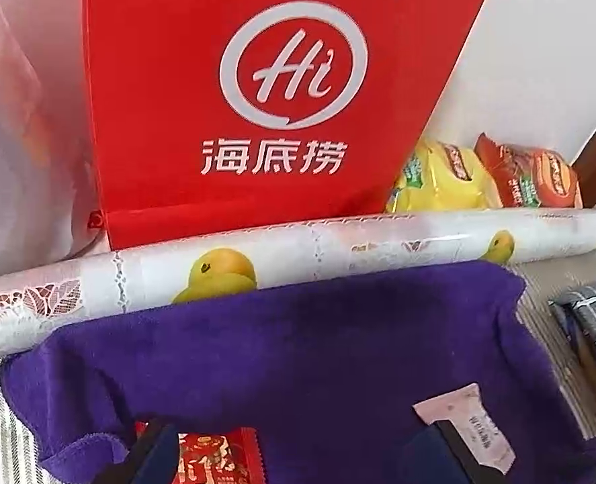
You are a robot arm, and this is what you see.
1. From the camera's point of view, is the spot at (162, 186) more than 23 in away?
no
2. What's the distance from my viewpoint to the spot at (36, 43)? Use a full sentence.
The distance from the camera to the spot at (36, 43) is 9.3 in.
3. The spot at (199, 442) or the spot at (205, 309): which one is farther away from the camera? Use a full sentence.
Measured from the camera, the farther of the spot at (199, 442) and the spot at (205, 309) is the spot at (205, 309).
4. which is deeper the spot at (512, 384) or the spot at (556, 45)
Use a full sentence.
Between the spot at (512, 384) and the spot at (556, 45), the one lying at greater depth is the spot at (556, 45).
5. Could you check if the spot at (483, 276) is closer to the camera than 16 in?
yes
